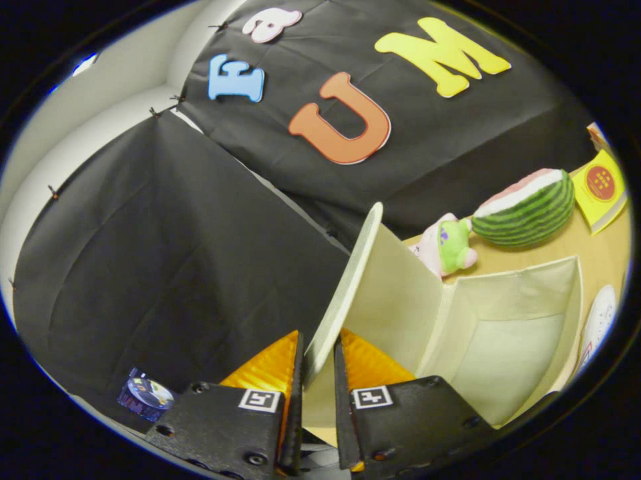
**Question:** What is the depth value of the point at (182,227)?
1: 24.9 in
2: 52.0 in
**Answer:** 1

**Question:** Could you tell me how far apart the point at (329,95) and the point at (182,227) really are?
1: 27.2 in
2: 40.2 in
**Answer:** 1

**Question:** Along the viewing direction, how far away is the point at (152,324)?
1: 19.4 in
2: 28.8 in
3: 13.1 in
4: 42.7 in
**Answer:** 1

**Question:** Judging by depth only, is the point at (352,127) nearer to the viewer than the point at (289,163)?
1: Yes
2: No
**Answer:** 1

